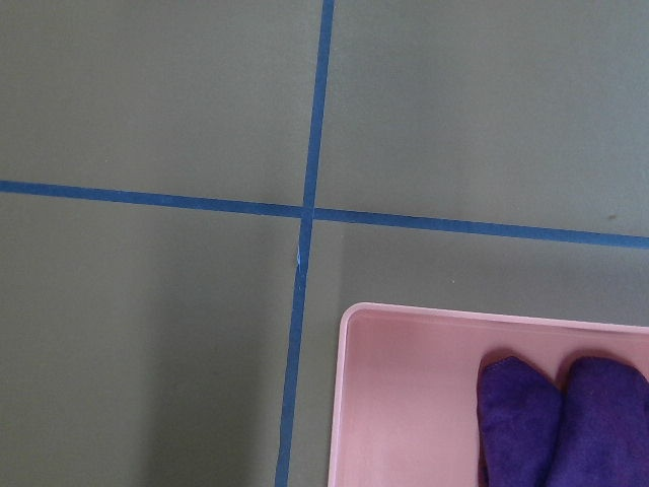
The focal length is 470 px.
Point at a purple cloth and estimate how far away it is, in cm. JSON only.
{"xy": [519, 405], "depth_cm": 35.8}
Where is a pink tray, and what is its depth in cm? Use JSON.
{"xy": [404, 431], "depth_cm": 37.8}
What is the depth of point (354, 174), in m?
0.405
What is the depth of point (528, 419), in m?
0.352
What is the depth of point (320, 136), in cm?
40.9
